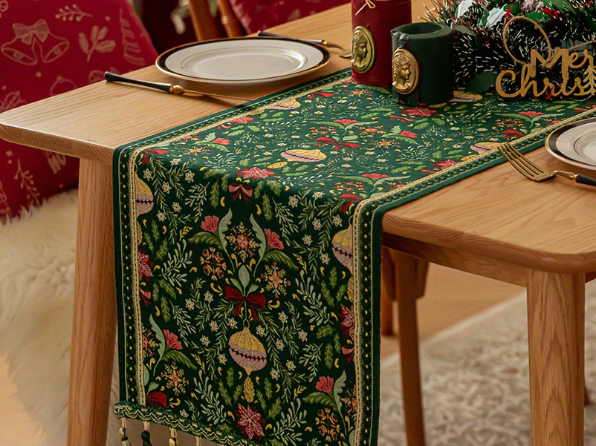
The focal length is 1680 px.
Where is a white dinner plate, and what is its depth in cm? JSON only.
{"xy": [240, 61], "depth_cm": 241.8}
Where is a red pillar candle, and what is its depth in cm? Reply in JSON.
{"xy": [376, 27], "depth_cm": 227.2}
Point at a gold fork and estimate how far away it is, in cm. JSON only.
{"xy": [571, 176], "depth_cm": 197.7}
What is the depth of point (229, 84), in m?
2.30
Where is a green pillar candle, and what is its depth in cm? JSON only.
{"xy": [422, 64], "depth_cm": 219.3}
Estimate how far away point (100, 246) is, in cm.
222.5
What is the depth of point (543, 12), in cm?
225.7
